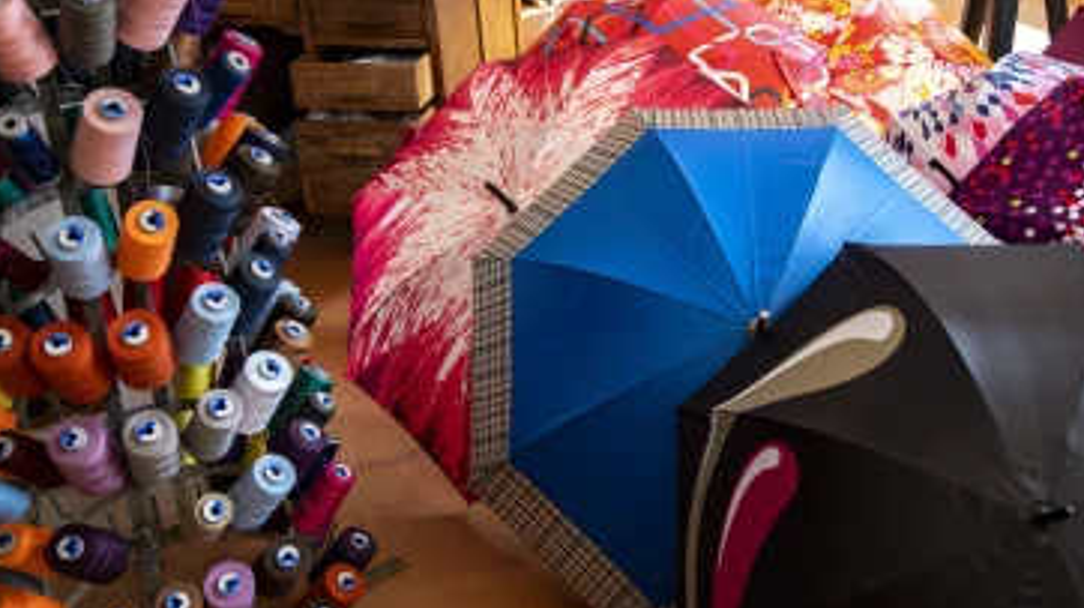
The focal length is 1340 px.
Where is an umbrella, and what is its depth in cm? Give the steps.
Location: (660, 321)
Opposite edges: (516, 531), (798, 112)
Apparent size = √((798 - 516)² + (531 - 112)²) = 505 px
Actual size ≈ 94.6 cm
Distance from the camera = focal length · actual size / apparent size = 1340 · 94.6 / 505 = 251.0 cm
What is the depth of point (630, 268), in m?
2.495
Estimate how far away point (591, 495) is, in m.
2.512
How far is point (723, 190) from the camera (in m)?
2.525
